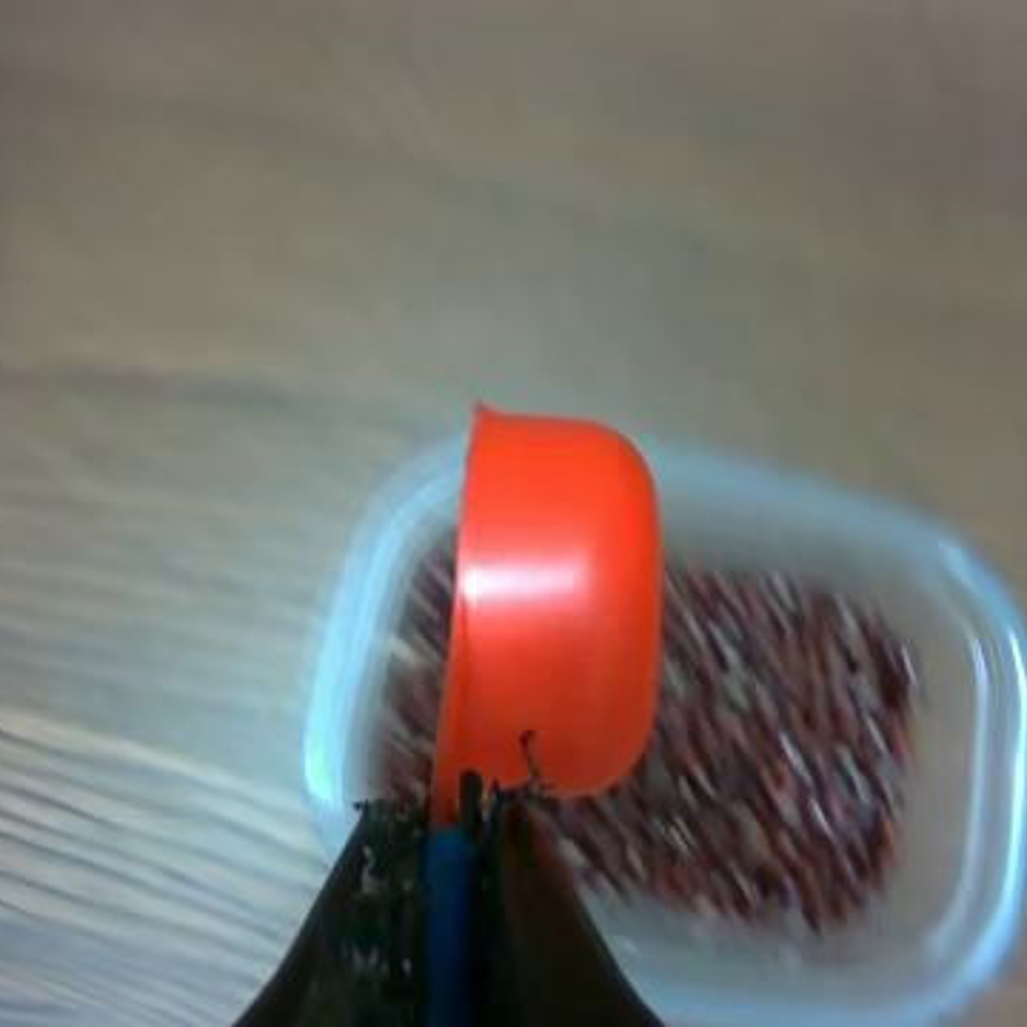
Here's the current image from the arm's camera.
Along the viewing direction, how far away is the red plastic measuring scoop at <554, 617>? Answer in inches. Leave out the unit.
5
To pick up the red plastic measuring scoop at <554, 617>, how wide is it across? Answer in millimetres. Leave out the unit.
30
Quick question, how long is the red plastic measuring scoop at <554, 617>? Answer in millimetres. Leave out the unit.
52
